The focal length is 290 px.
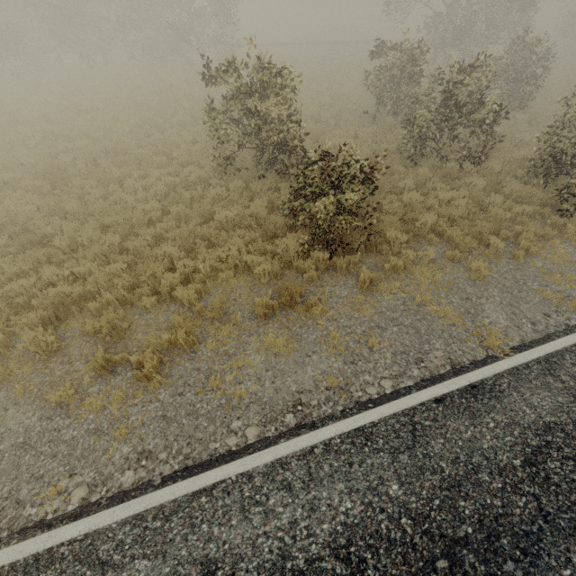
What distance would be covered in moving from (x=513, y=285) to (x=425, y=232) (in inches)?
97.1

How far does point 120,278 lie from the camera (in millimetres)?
6469

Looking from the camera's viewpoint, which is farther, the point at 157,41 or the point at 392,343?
the point at 157,41

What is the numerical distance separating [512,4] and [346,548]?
112 ft

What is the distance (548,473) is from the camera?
12.3 ft

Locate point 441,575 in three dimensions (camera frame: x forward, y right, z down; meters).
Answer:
(3.09, 1.65, 3.08)

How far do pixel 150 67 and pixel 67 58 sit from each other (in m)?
12.4

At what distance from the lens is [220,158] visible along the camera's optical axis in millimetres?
9484

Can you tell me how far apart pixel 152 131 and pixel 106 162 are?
3618mm

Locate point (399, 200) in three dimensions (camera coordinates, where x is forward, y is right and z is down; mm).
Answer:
(9461, 3651, -2883)

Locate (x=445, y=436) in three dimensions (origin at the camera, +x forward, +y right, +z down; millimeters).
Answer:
(4121, 2260, 2118)

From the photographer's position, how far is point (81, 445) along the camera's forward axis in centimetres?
425

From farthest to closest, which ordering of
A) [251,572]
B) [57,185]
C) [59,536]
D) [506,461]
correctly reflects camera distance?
[57,185] → [506,461] → [59,536] → [251,572]

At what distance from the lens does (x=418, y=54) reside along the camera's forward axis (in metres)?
13.2

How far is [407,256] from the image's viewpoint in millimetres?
7008

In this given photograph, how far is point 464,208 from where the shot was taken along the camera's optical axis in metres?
8.71

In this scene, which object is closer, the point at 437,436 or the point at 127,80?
the point at 437,436

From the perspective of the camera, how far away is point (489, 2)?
23.3 metres

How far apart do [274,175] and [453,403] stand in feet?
27.1

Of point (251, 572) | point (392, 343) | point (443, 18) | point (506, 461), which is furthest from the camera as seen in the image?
point (443, 18)

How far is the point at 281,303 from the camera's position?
6.21 meters

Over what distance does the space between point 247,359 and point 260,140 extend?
8057 mm

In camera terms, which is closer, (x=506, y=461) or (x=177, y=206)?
(x=506, y=461)
